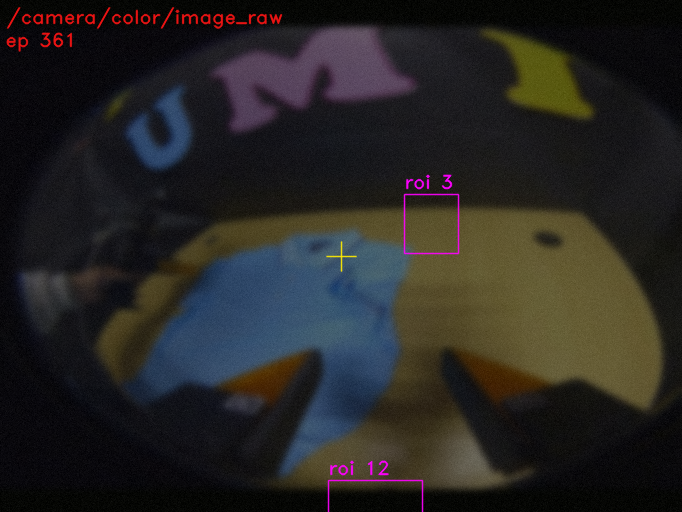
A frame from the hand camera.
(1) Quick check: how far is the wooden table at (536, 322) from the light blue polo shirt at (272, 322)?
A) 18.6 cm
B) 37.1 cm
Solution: B
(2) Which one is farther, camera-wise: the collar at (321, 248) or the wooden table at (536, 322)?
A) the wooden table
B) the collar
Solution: B
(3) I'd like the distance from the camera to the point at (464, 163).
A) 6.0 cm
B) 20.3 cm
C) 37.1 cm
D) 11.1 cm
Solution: C
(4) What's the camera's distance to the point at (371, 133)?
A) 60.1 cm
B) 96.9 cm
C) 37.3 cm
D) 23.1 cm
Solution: C
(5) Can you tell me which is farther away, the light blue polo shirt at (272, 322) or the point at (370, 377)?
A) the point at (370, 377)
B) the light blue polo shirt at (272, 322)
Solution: B
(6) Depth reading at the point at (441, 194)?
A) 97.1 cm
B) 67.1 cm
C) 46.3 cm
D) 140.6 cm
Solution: C
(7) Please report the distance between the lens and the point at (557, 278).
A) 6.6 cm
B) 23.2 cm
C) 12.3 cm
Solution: B
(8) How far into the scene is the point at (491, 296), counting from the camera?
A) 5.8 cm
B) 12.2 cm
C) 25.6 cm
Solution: C
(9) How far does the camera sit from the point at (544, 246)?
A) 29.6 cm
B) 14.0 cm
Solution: A
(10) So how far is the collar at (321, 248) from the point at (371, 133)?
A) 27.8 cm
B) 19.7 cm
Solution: A
